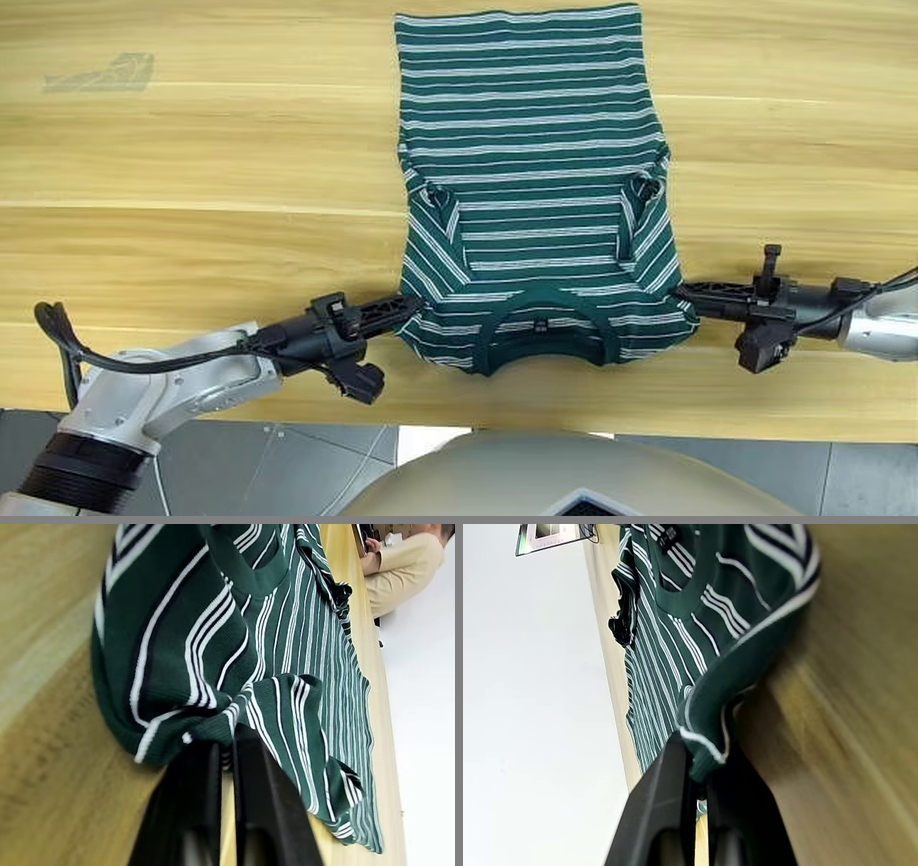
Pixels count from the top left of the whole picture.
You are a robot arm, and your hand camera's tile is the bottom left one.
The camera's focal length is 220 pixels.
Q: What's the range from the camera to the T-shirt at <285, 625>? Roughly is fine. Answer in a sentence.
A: The camera is separated from the T-shirt at <285, 625> by 17 cm.
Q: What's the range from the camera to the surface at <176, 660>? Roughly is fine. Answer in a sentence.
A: The camera is separated from the surface at <176, 660> by 8 cm.
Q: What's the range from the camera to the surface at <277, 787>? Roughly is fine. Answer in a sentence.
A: The camera is separated from the surface at <277, 787> by 6 cm.
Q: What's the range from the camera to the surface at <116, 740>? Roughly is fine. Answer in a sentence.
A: The camera is separated from the surface at <116, 740> by 7 cm.
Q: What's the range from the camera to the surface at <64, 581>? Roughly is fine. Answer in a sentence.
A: The camera is separated from the surface at <64, 581> by 6 cm.
